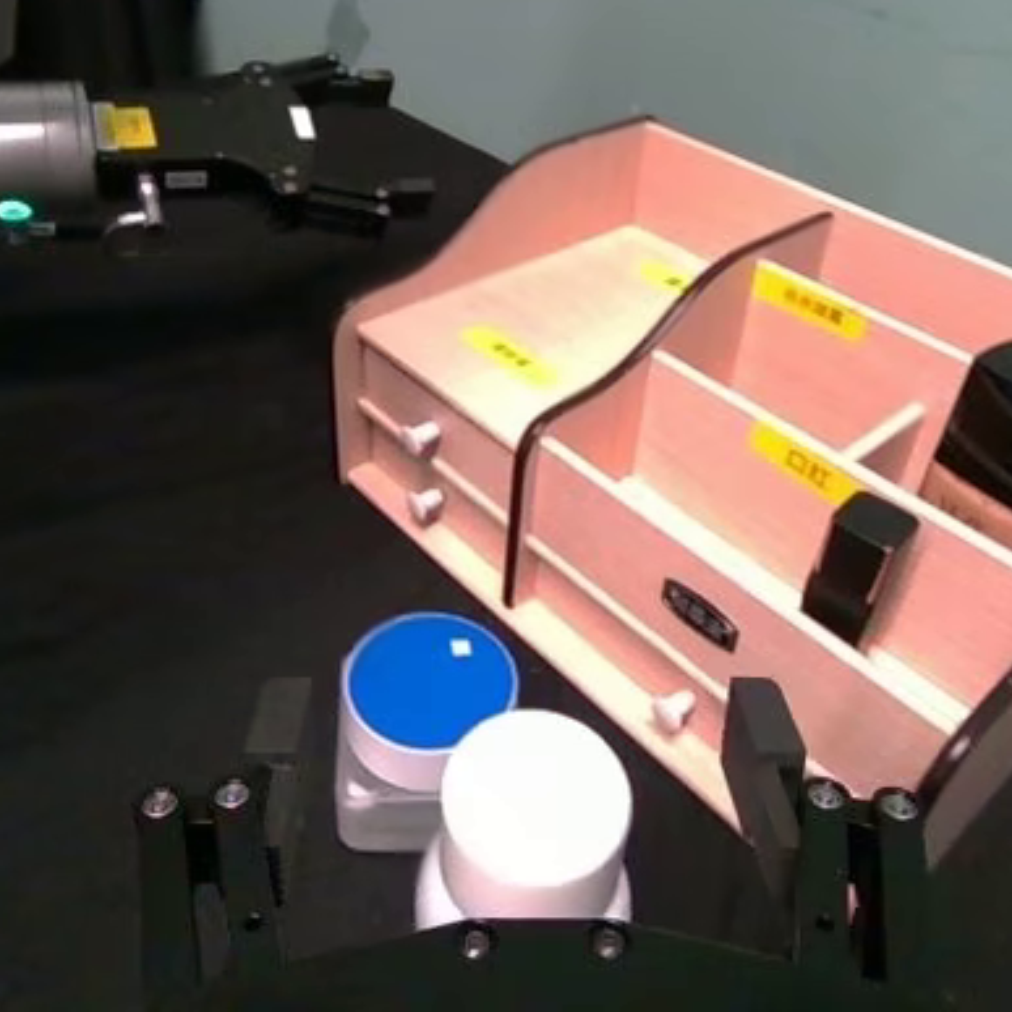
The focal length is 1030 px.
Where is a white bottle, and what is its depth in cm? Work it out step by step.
Location: (532, 814)
Opposite edges: (443, 814), (631, 814)
Size in the image = 631 - 443 = 188 px
Physical size ≈ 3.4 cm
Distance = focal length * physical size / size in the image = 1030 * 3.4 / 188 = 18.6 cm
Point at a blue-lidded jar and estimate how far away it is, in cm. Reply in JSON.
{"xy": [419, 709], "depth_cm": 30.8}
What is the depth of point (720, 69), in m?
0.624
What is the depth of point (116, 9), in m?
1.011
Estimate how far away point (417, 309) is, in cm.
44.5
